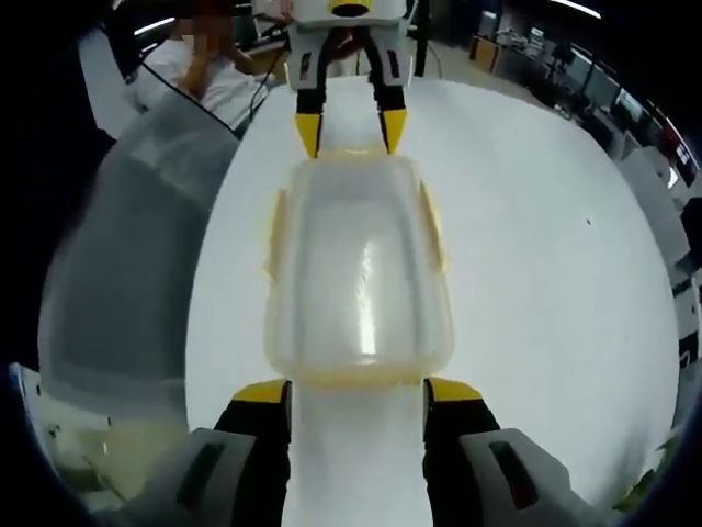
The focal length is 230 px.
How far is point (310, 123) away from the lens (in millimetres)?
171

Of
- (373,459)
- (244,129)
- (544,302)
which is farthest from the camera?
(244,129)

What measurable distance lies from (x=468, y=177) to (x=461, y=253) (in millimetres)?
124

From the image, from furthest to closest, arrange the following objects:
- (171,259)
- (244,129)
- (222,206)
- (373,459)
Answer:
1. (244,129)
2. (222,206)
3. (171,259)
4. (373,459)

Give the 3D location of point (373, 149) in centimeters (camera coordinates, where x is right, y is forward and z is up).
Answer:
(2.7, 28.9, 16.5)

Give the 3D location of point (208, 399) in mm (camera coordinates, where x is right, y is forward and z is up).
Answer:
(-143, 170, -128)

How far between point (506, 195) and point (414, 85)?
386 mm

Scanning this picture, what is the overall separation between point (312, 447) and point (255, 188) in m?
0.300

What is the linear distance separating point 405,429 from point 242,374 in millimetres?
152

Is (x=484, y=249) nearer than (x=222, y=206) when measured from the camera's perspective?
Yes

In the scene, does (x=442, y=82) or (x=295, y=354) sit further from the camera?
(x=442, y=82)

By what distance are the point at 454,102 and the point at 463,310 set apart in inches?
17.94

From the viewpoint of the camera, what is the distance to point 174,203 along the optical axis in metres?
0.239

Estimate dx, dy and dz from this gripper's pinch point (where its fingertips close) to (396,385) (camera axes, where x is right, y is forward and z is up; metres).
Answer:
(0.024, 0.047, -0.041)

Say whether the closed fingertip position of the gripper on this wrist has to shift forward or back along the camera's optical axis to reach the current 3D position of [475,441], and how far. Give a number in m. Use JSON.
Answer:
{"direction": "back", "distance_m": 0.079}

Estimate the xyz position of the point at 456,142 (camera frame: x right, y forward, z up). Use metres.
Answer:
(0.163, 0.302, 0.202)

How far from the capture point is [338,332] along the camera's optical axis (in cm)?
15.9

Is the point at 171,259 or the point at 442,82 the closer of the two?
the point at 171,259

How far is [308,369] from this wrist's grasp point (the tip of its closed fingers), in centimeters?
5.1

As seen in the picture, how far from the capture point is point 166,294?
20.9cm

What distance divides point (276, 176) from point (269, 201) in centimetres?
4.5

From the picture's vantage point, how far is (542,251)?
0.217 m

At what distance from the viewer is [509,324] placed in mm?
186

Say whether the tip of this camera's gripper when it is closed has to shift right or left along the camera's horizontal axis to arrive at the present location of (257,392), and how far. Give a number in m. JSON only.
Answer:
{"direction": "left", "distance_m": 0.053}

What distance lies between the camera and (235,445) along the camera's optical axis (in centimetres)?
4.7

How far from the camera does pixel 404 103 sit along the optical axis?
0.158 m

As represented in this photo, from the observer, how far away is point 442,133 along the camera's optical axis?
1.022 ft
